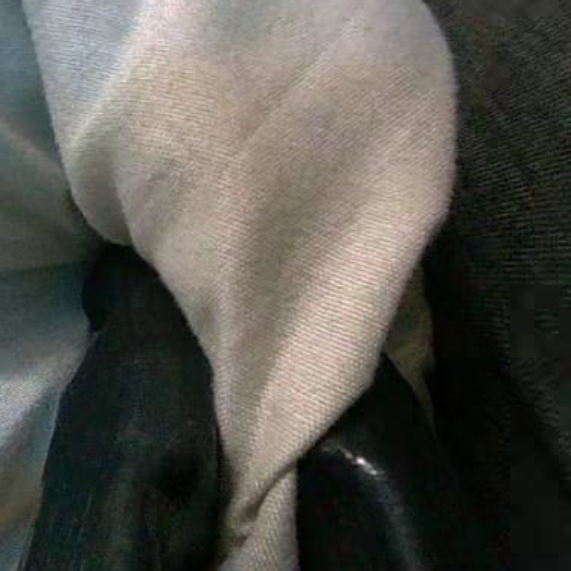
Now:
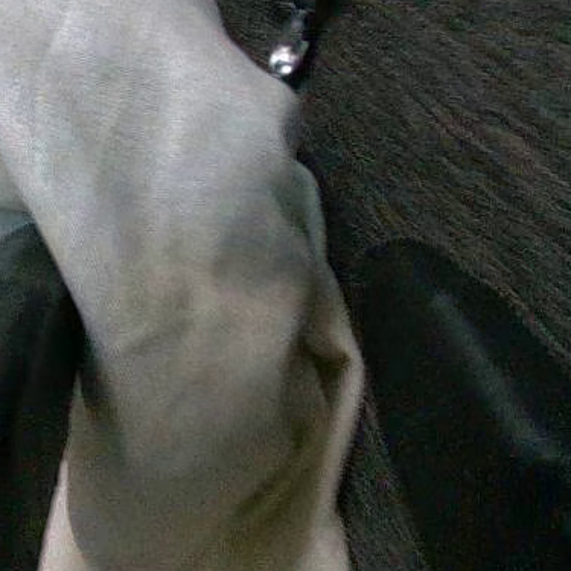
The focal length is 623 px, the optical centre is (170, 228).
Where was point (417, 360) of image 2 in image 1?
on the gripper
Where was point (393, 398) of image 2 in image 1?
on the gripper
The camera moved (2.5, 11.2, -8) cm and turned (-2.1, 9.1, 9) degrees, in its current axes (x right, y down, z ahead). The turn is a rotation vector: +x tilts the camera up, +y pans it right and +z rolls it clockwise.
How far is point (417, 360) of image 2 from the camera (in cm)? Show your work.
In image 1: it moves with the camera, so can't triangulate
Estimated depth ≈ 8.0 cm
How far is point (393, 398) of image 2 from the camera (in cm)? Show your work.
In image 1: it moves with the camera, so can't triangulate
Estimated depth ≈ 8.6 cm
